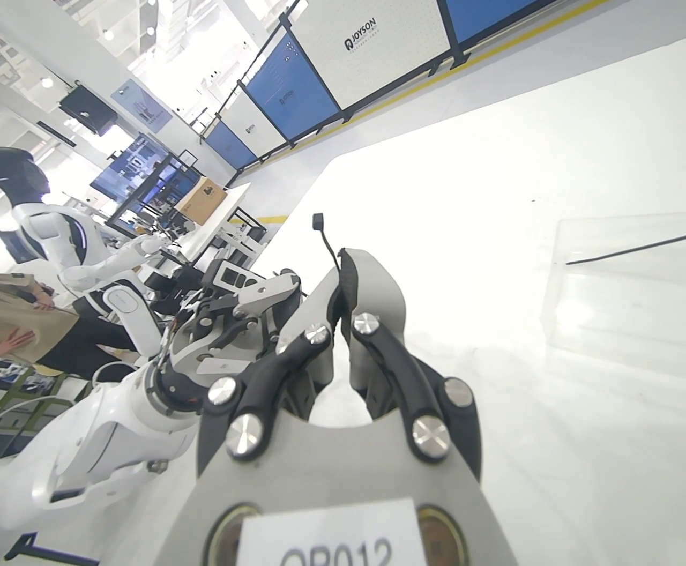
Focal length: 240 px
### Depth of the point at x=220, y=151 from the viewer, in millimetres? Answer in a sentence.
The point at x=220, y=151 is at a depth of 4315 millimetres.

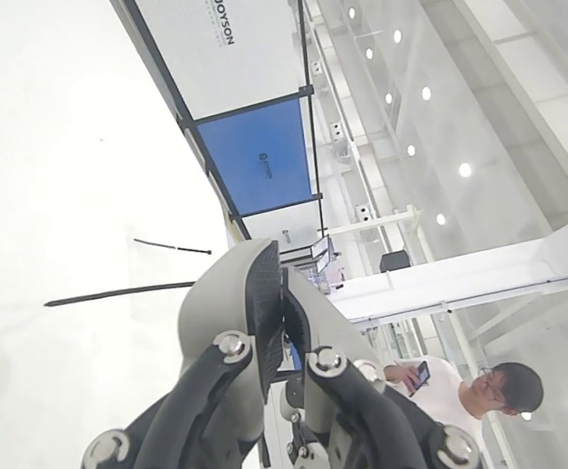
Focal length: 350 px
### Depth of the point at x=121, y=41 from the viewer, in millimetres? Answer in a sentence.
The point at x=121, y=41 is at a depth of 402 millimetres.

